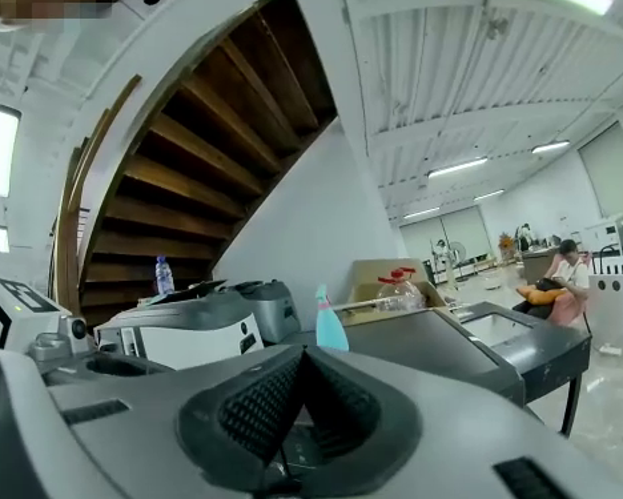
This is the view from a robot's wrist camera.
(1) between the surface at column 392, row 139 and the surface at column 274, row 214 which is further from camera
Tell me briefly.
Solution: Looks like the surface at column 392, row 139.
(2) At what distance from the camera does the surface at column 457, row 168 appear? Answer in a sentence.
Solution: I'd say 2.95 m.
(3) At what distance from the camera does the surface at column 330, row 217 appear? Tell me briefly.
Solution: 1.82 m or so.
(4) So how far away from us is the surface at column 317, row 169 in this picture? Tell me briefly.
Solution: Approximately 1.85 m.
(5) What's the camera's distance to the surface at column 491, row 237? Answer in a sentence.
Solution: That's 4.25 m.
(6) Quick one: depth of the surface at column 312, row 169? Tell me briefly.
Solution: Somewhere near 1.86 m.
